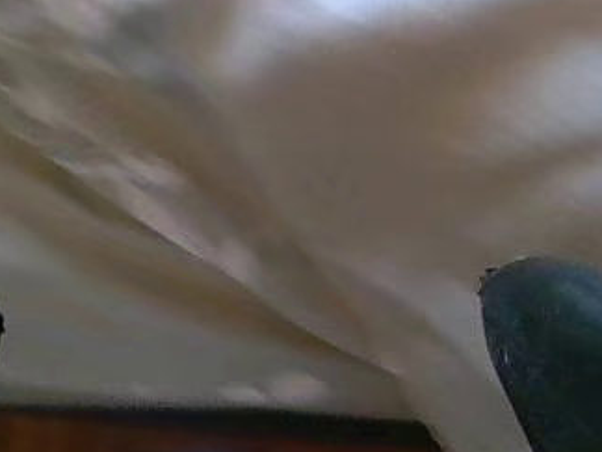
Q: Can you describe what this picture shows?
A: A blurry close-up of pale, wrinkled cloth, with a dark rounded shape at the right and a dark edge above a reddish-brown area at the bottom left.
Q: From the camera, how far is the rumpled sheet located at (398, 95)? (Unit: cm) Return JSON.
A: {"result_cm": 12.1}
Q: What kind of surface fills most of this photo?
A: Pale, creased fabric
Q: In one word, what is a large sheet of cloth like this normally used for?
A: Covering
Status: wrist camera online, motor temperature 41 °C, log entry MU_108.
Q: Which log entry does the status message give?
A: The log entry is MU_108.
